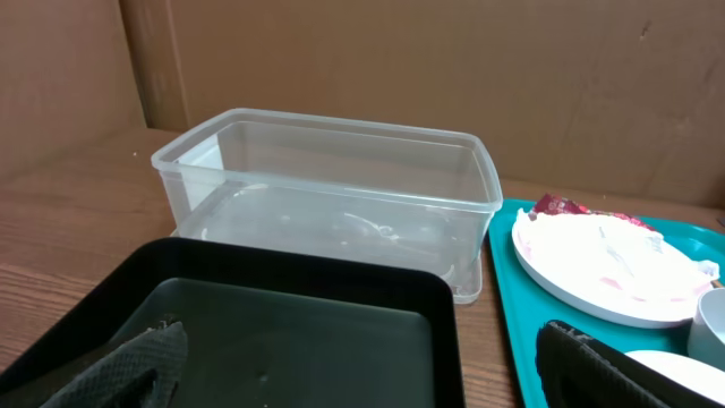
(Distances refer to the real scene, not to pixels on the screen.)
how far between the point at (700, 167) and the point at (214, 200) 66.3 cm
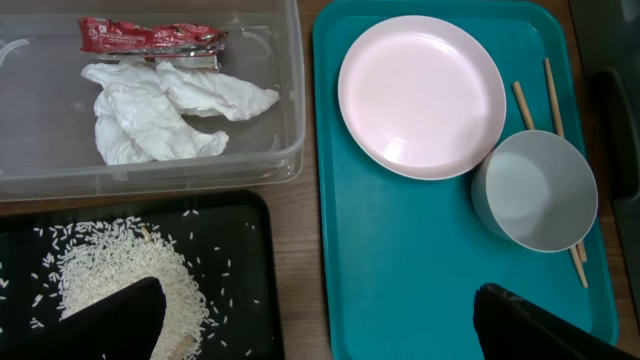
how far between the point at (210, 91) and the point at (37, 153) 18.4 cm
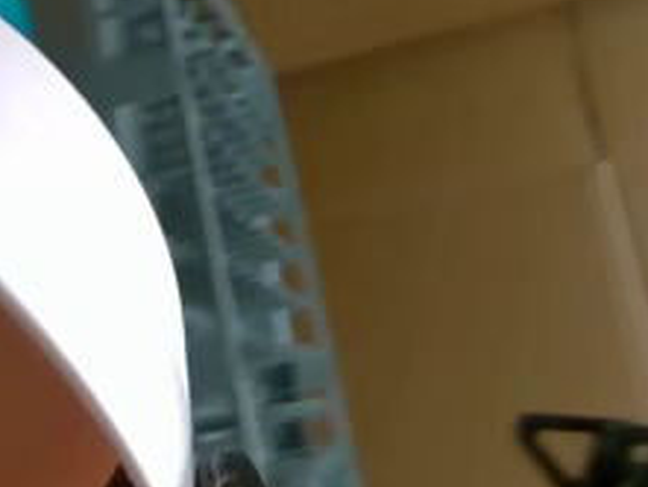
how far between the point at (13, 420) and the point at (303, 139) 111.9 cm
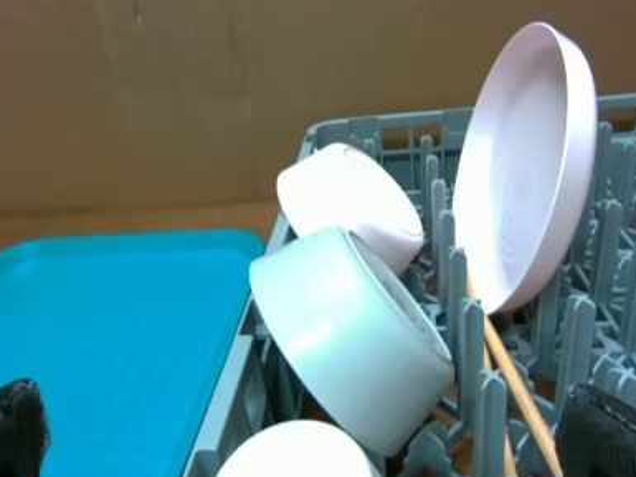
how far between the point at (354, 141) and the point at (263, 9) 16.6 cm
